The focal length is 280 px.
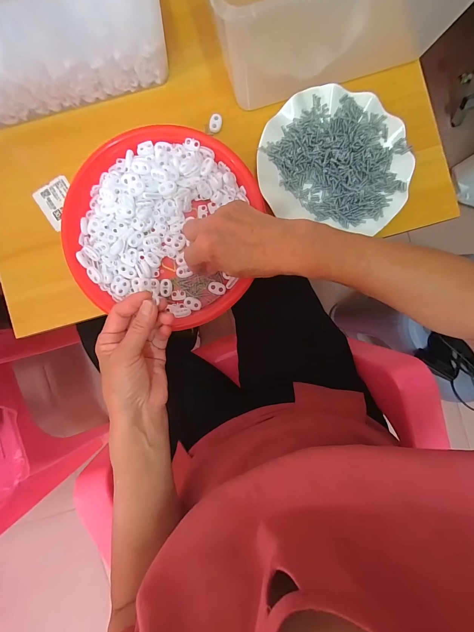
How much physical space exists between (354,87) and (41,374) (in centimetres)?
103.7

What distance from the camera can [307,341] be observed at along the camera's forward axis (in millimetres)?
494

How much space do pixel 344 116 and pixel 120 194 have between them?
28.7cm

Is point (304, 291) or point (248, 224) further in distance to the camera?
point (304, 291)

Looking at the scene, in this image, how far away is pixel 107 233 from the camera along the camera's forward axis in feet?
1.112

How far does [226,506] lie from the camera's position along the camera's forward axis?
246mm

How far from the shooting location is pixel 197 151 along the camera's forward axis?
334 mm

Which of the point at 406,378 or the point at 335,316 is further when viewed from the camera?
the point at 335,316

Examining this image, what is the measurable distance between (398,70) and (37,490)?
3.129 ft

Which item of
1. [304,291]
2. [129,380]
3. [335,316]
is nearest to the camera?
[129,380]

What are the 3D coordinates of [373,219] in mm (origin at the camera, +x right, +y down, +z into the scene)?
(165, -118, 338)

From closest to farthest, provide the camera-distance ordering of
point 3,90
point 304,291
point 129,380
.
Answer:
point 129,380 < point 3,90 < point 304,291

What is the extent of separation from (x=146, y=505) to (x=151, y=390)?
0.385ft

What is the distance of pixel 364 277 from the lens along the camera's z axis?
9.78 inches

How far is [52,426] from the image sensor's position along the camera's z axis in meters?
0.886

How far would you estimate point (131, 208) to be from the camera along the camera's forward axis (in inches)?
13.03

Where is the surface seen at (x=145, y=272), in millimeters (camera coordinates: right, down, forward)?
(-114, -54, 346)

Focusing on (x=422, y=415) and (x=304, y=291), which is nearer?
(x=422, y=415)

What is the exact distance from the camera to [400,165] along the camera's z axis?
33.7 cm

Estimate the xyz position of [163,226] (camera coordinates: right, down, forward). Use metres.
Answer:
(-0.091, -0.112, 0.347)

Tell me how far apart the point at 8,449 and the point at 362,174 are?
2.704 feet

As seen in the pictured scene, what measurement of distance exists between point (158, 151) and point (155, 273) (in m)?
0.144

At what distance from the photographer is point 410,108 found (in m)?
0.368
